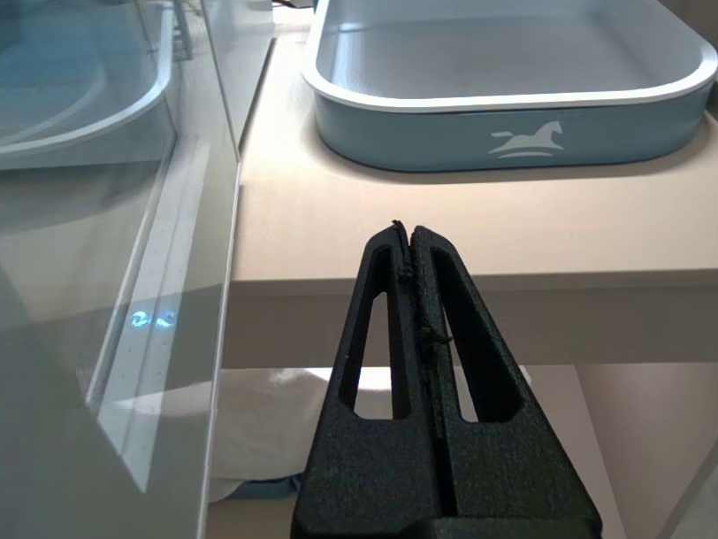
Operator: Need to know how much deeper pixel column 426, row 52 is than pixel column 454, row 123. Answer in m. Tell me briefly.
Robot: 0.208 m, approximately.
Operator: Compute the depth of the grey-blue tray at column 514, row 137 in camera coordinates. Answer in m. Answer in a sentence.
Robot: That's 0.439 m.
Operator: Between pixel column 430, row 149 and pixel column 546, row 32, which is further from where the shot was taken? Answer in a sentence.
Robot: It's pixel column 546, row 32.
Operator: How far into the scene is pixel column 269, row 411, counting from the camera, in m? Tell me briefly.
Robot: Roughly 0.663 m from the viewpoint.
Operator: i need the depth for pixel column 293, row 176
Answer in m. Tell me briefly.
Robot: 0.466 m from the camera.
